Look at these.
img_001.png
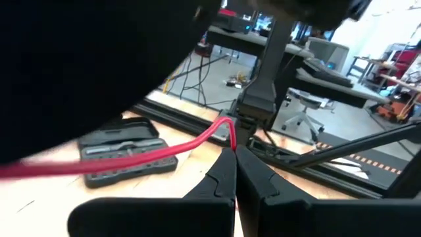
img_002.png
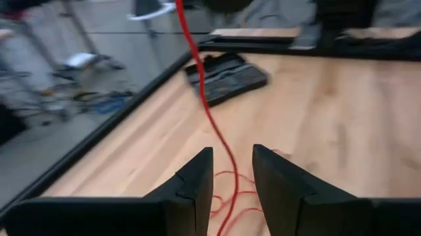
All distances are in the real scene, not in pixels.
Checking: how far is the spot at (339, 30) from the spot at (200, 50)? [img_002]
Just about 38.1 cm.
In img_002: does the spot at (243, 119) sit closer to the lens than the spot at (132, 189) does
Nope
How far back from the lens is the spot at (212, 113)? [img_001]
Its depth is about 66.4 cm.
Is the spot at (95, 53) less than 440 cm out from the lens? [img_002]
Yep
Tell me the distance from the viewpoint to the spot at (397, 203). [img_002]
Roughly 3.4 cm from the viewpoint.
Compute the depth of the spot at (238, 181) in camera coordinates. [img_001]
Somewhere near 8.4 cm.
